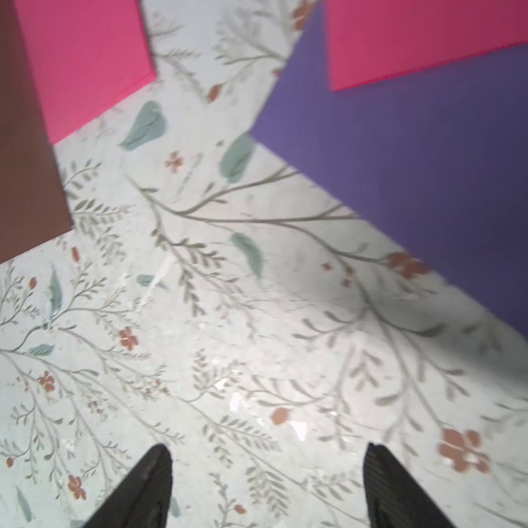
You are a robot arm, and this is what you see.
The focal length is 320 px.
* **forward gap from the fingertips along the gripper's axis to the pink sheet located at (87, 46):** 6.1 inches
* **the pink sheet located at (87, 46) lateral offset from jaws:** left 4.2 inches
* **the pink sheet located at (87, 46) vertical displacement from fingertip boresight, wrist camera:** up 4.6 inches
